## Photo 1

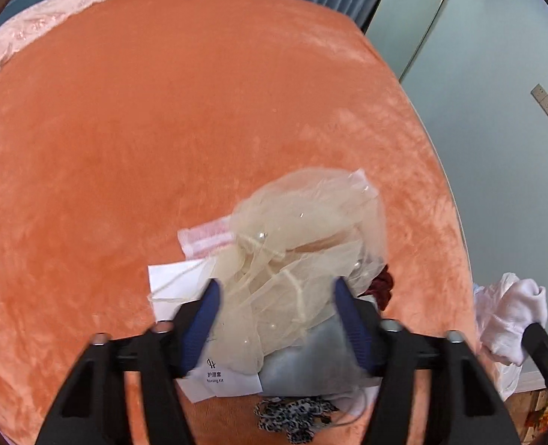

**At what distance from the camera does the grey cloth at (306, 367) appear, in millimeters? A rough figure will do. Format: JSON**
{"estimate_mm": 135}

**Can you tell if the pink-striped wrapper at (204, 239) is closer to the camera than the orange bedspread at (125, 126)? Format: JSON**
{"estimate": true}

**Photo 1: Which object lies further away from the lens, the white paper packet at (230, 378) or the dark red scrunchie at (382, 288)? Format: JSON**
{"estimate": "dark red scrunchie"}

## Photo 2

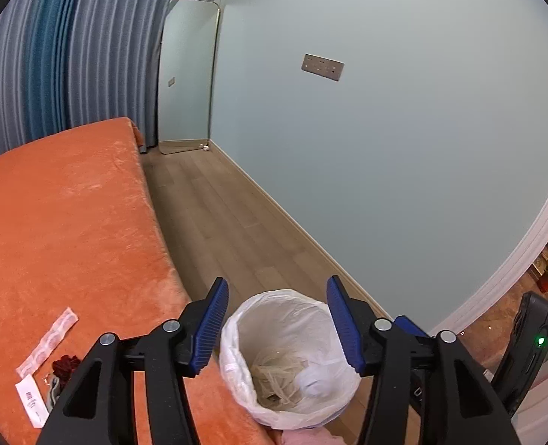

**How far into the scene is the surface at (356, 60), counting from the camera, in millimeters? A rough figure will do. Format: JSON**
{"estimate_mm": 747}

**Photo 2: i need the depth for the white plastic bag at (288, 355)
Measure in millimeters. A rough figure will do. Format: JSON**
{"estimate_mm": 502}

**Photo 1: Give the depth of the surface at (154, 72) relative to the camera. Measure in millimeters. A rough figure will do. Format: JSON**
{"estimate_mm": 268}

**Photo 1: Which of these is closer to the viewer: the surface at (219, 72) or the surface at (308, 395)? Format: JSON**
{"estimate": "surface at (308, 395)"}

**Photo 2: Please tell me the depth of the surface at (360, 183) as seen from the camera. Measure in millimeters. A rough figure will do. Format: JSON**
{"estimate_mm": 936}

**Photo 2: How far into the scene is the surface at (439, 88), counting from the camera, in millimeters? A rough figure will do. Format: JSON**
{"estimate_mm": 536}

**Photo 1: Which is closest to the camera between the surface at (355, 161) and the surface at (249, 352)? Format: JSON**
{"estimate": "surface at (249, 352)"}

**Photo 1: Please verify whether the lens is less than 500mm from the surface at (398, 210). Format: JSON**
{"estimate": true}

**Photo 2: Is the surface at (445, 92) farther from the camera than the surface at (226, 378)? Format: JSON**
{"estimate": true}

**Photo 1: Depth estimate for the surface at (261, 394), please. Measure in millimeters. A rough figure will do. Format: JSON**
{"estimate_mm": 138}

